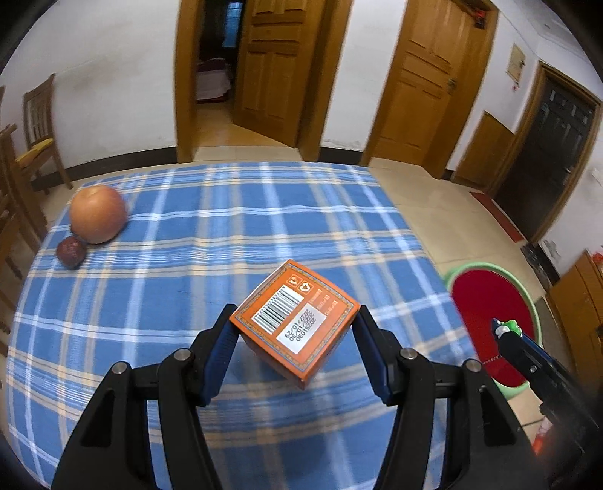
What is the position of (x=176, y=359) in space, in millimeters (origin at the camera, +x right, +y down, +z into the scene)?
(-45, 40, 69)

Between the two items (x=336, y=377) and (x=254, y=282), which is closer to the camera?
(x=336, y=377)

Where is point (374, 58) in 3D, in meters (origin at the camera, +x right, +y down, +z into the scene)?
(0.487, -1.222, 1.046)

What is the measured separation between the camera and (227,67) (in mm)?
2472

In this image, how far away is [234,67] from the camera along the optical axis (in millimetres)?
2596

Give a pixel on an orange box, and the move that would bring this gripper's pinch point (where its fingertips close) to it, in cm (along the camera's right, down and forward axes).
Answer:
(296,322), offset (-0.1, -0.4, -3.6)

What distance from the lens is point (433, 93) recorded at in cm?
143.1

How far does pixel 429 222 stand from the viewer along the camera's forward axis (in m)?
1.36

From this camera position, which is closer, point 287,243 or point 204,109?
point 287,243

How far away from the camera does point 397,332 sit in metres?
0.20

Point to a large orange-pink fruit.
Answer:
(98,215)

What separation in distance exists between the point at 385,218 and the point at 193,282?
255 millimetres

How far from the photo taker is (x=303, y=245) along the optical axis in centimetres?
25.1

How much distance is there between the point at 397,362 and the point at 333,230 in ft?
0.69

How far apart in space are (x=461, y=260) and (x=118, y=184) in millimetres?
1562

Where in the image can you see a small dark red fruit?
(71, 249)

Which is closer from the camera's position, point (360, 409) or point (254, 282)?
point (360, 409)

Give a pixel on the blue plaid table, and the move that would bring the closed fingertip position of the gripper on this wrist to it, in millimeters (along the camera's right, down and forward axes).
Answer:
[226,226], offset (-81, -61, 122)

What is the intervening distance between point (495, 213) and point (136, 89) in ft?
10.77

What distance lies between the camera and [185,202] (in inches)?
10.62

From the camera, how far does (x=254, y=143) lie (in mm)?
1709
